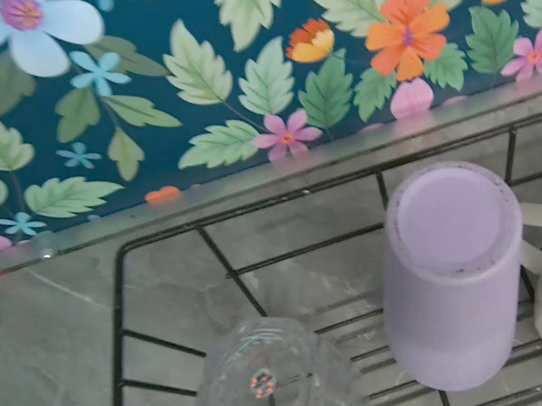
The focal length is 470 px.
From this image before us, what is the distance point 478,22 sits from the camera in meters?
0.360

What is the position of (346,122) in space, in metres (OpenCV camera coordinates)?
(0.072, -0.069, 0.426)

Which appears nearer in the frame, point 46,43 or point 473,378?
point 473,378

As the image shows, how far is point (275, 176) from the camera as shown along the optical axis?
0.437 meters

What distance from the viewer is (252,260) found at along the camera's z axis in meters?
0.399

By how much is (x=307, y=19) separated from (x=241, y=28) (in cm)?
4.8

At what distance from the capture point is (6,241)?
47.8 cm

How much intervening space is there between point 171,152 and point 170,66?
8.2cm

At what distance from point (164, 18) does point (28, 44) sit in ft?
0.284

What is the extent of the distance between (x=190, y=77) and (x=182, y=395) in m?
0.221

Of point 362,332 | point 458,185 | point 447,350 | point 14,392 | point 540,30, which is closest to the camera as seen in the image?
point 458,185

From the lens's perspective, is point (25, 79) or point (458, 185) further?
point (25, 79)

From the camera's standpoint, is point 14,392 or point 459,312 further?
point 14,392

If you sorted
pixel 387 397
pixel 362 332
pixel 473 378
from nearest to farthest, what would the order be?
pixel 473 378
pixel 387 397
pixel 362 332

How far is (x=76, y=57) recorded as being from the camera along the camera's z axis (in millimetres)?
352

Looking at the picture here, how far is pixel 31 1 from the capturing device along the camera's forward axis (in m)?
0.320

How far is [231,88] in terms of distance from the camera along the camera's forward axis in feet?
1.265

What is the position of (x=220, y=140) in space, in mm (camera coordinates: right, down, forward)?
(-40, -51, 425)

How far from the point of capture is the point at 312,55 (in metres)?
0.370

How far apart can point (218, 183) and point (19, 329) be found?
19.3 centimetres

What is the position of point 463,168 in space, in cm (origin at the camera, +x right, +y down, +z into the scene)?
(8.9, -1.5, 20.1)

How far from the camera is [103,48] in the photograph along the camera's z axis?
0.348 metres

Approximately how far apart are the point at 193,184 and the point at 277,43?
0.512ft
